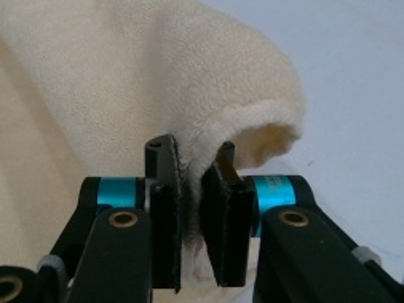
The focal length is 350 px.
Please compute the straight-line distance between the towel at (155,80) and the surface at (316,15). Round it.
20 cm
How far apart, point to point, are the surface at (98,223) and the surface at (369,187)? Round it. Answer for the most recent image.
18 cm
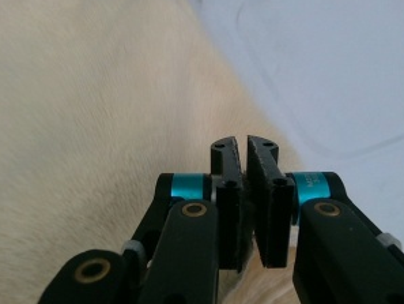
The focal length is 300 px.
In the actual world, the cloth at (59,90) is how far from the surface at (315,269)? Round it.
18 cm
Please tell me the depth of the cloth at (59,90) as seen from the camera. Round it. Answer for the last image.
19 cm
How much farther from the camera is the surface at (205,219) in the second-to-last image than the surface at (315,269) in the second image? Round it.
3 cm
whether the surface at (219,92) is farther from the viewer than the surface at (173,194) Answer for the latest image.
yes
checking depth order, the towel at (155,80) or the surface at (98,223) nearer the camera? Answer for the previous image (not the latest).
the surface at (98,223)
